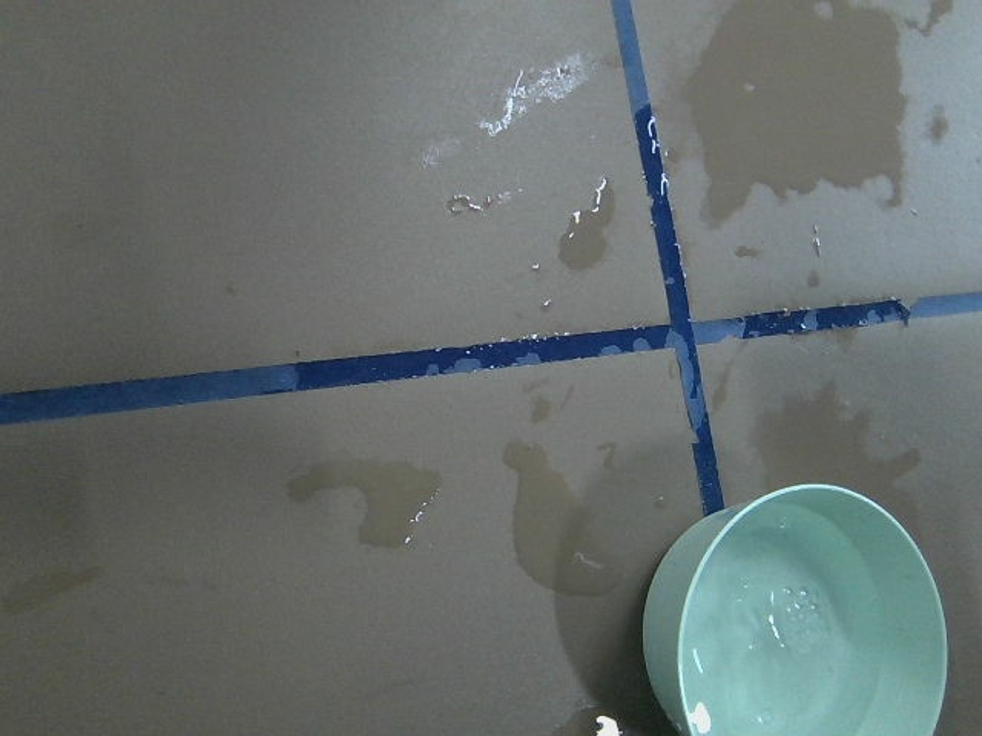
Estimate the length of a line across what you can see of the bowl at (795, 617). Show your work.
Real span ≈ 11.7 cm
Opposite edges: (645, 610), (941, 610)
Apparent span = 941 − 645 = 296 px
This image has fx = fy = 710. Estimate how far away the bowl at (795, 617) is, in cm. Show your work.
Depth = focal length × real span ÷ apparent span = 710 × 11.7 ÷ 296 = 28.1 cm
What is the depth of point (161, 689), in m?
0.229
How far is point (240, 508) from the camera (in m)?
0.243
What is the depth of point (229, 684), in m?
0.235
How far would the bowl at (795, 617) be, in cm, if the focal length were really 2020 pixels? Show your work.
Depth = focal length × real span ÷ apparent span = 2020 × 11.7 ÷ 296 = 79.8 cm
